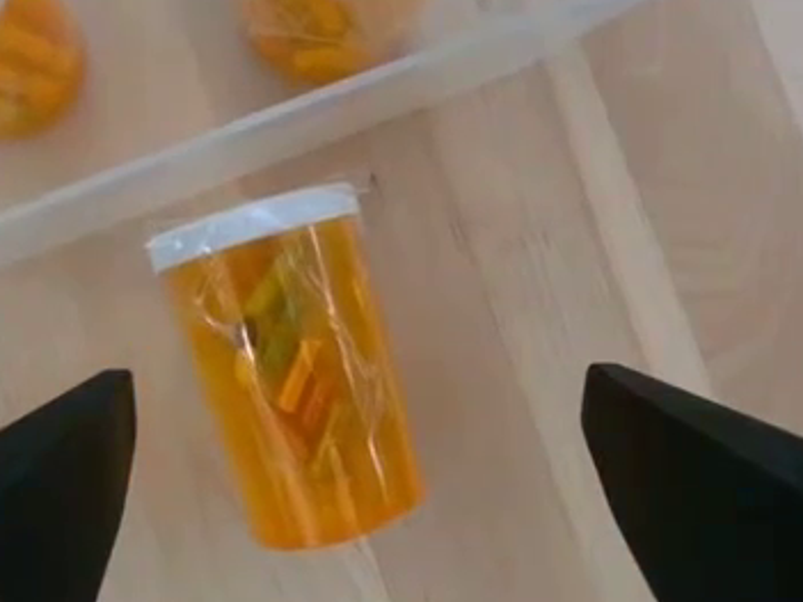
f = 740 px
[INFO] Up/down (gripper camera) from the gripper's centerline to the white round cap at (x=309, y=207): up
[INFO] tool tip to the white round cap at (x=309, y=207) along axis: 42mm
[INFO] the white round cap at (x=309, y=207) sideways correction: 8mm left
